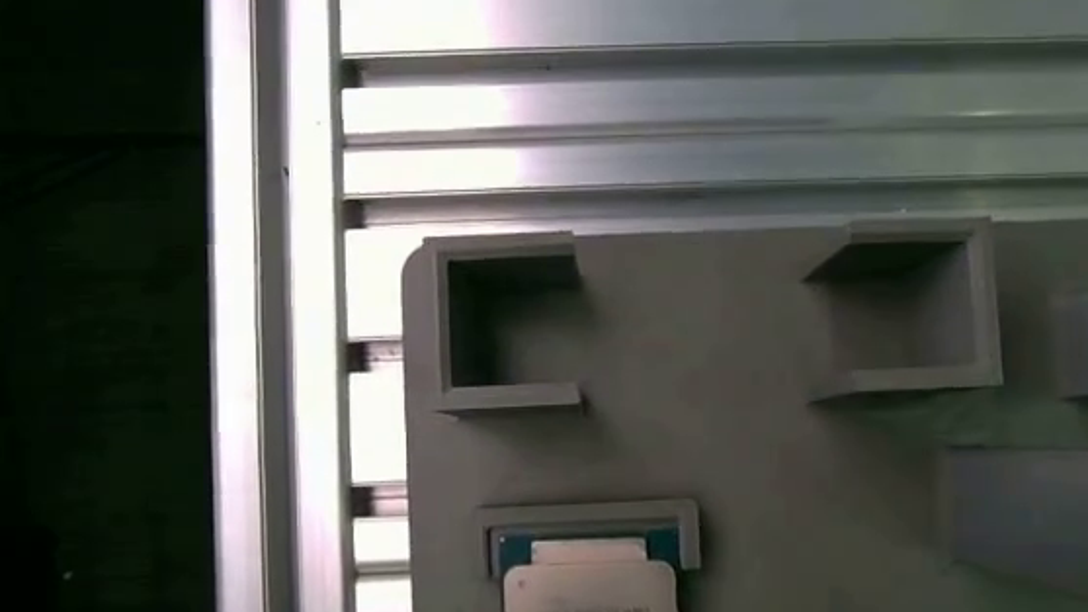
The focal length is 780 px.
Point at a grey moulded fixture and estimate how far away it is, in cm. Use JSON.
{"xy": [907, 288], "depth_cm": 20.3}
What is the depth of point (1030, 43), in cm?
22.0
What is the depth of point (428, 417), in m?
0.207
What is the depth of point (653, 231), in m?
0.218
